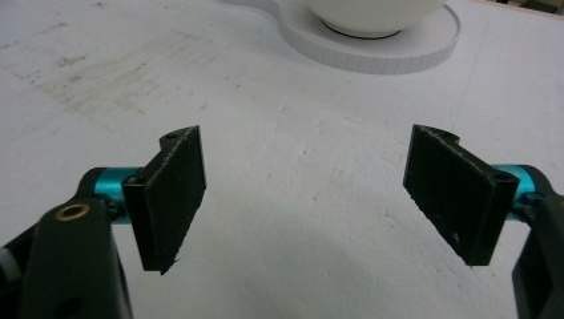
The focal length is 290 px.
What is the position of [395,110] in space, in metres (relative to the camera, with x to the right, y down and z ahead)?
(0.079, -0.034, 0.201)

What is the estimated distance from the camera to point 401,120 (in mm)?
195

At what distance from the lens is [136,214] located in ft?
0.232

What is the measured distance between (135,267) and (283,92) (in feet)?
0.478

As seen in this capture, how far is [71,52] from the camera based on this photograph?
9.72 inches

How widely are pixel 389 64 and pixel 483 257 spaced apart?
0.180 meters

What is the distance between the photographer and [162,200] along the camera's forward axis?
77 mm

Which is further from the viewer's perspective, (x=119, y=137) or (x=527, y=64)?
(x=527, y=64)

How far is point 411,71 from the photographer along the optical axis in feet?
0.756

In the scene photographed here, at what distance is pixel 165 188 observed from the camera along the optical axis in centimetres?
7.9

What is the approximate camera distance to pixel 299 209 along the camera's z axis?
0.149 metres

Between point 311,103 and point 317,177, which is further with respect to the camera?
point 311,103

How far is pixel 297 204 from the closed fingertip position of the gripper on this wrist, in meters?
0.042

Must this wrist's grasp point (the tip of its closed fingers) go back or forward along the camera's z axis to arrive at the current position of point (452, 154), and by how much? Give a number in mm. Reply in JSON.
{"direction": "back", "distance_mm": 27}

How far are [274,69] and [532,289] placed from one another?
0.675ft

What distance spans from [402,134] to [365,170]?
4.2 centimetres

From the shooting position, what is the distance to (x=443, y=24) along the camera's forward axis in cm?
26.2

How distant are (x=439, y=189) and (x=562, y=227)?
33 millimetres

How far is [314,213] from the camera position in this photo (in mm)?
147

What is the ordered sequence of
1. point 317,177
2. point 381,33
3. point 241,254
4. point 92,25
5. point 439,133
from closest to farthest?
point 439,133 → point 241,254 → point 317,177 → point 381,33 → point 92,25

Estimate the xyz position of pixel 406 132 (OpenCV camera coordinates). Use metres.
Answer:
(0.081, -0.017, 0.187)

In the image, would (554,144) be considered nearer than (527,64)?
Yes

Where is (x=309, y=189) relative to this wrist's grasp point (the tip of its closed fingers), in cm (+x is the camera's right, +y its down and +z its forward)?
(0.6, 1.0, 4.5)

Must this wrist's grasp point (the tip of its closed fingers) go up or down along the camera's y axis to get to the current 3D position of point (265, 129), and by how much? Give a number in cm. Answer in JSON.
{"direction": "up", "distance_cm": 2.6}

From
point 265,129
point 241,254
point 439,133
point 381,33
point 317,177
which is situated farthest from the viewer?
point 381,33

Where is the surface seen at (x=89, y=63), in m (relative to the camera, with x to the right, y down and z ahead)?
(-0.158, -0.079, 0.236)

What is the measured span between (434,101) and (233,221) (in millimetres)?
166
